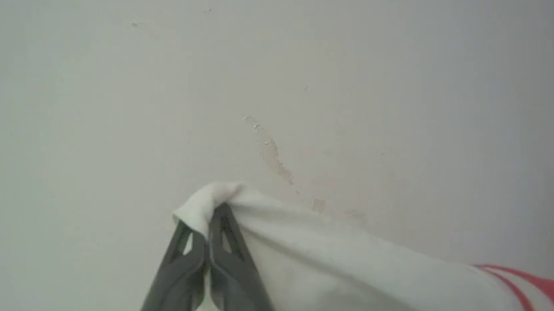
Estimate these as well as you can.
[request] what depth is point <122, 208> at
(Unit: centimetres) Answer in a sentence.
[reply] The camera sees point <122, 208> at a depth of 35.5 centimetres.
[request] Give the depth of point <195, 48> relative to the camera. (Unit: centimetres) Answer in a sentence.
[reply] The camera is separated from point <195, 48> by 41.0 centimetres.
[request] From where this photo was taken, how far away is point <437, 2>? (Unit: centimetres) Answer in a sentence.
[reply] Relative to the camera, point <437, 2> sits at a depth of 52.2 centimetres.
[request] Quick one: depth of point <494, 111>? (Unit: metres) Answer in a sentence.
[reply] Measured from the camera, point <494, 111> is 0.522 metres away.
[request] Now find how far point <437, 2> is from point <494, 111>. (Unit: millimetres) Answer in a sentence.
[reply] Measured point to point, point <494, 111> and point <437, 2> are 177 millimetres apart.
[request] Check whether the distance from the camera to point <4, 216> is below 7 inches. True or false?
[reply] False
